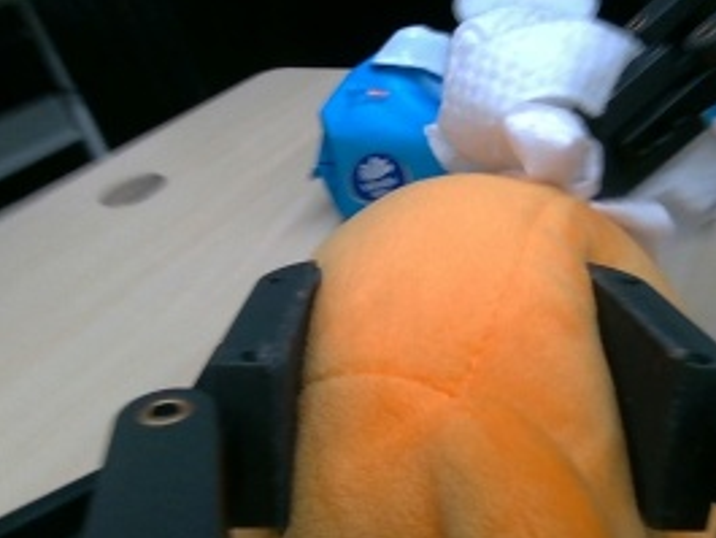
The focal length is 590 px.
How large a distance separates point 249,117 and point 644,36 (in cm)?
43.8

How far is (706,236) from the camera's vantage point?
0.884 feet

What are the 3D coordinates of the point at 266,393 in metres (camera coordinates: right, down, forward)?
(-0.011, 0.015, 0.070)

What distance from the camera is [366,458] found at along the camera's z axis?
2.87 inches

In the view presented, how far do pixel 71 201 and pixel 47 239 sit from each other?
5.4 centimetres

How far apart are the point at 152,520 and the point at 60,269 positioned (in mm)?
370

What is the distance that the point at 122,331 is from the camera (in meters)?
0.312

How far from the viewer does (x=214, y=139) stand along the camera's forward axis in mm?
506

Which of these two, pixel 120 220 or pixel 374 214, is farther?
pixel 120 220

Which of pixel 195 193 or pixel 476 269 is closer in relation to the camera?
pixel 476 269

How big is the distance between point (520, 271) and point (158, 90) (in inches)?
71.89

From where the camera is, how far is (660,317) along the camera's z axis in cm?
7.8

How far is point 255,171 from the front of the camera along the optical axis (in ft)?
1.427

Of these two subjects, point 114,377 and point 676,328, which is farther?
point 114,377

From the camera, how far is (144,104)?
179.8 cm

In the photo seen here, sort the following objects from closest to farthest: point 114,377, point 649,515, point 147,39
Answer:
point 649,515
point 114,377
point 147,39

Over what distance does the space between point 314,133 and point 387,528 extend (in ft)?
1.404

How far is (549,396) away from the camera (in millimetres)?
76

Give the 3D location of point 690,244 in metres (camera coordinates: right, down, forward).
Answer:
(0.157, -0.012, 0.267)

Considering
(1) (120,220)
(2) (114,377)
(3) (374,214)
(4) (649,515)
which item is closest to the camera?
(4) (649,515)

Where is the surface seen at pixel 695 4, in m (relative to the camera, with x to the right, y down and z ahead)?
(0.082, -0.065, 0.137)

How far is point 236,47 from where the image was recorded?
148.0 centimetres
